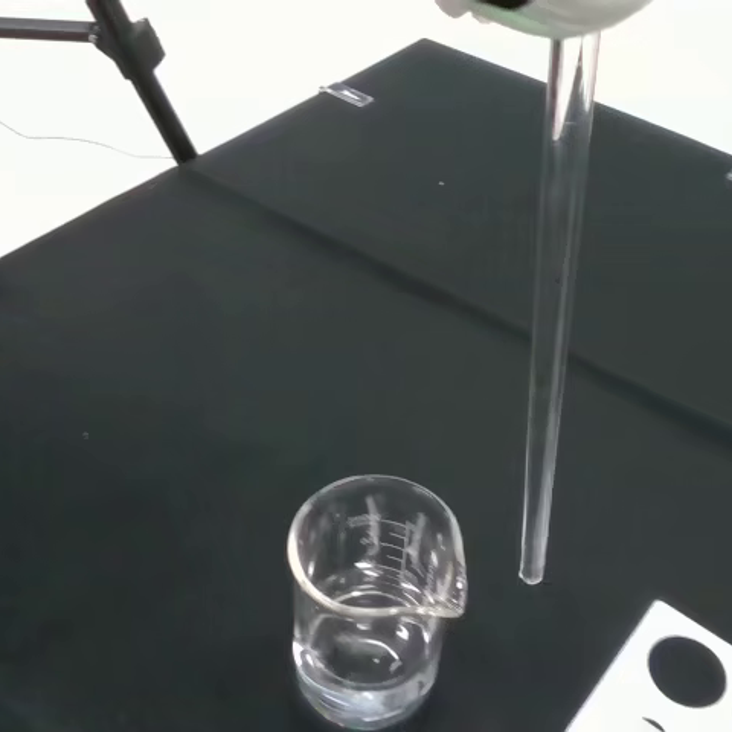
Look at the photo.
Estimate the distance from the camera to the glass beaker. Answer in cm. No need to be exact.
42
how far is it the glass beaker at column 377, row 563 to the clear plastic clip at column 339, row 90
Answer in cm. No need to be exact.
56
